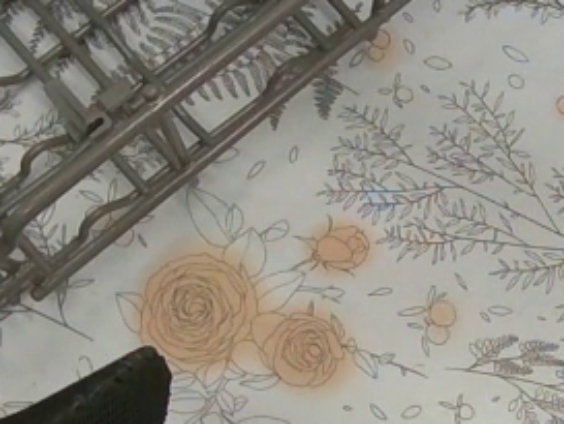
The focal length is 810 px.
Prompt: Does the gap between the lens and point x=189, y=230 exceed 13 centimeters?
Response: yes

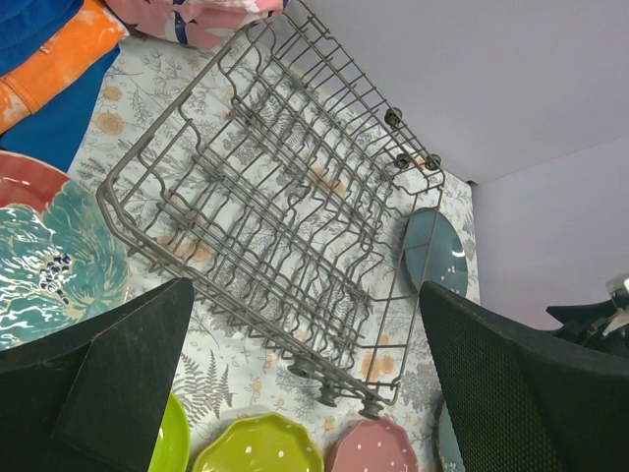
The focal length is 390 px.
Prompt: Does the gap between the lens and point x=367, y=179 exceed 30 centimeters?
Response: yes

